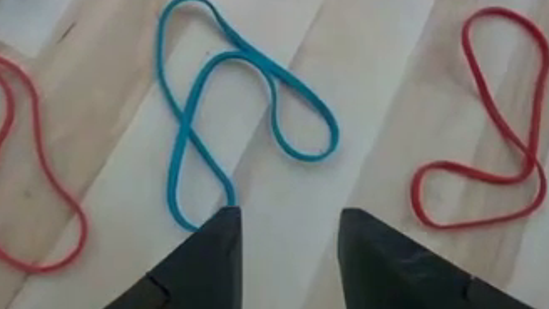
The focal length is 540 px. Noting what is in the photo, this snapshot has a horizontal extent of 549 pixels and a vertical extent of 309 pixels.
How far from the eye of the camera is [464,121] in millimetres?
244

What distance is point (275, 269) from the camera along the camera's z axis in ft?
0.68

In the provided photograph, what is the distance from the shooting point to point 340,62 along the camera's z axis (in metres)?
0.23

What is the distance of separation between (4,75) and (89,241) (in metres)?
0.07

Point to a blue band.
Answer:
(194, 102)

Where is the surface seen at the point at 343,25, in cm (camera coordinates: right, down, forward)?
(3.0, -5.6, 23.6)

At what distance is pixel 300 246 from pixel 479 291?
0.14 m

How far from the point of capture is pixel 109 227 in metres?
0.19

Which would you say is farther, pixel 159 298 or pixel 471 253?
pixel 471 253

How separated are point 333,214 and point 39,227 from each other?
0.364ft

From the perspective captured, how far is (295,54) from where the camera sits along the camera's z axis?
8.95 inches

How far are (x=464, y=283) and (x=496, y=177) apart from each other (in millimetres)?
180

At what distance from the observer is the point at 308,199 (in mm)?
217

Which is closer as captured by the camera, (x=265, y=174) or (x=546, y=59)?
(x=265, y=174)

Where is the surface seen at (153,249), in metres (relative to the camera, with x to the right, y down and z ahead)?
(-0.045, 0.035, 0.197)

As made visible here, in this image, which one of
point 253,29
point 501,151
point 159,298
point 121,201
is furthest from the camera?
point 501,151

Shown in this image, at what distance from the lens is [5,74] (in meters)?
0.19

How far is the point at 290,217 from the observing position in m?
0.21
